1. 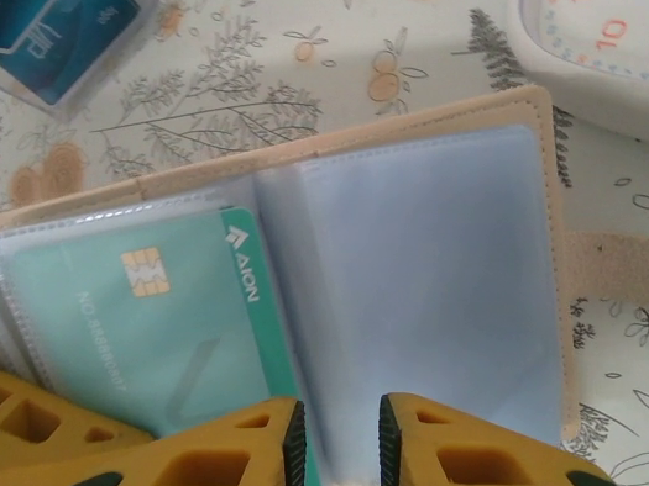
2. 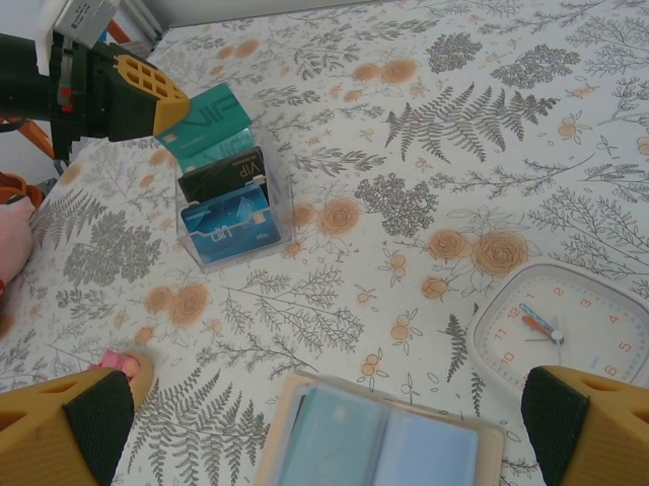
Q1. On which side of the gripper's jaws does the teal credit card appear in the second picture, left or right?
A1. Left

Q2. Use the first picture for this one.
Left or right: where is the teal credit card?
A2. Left

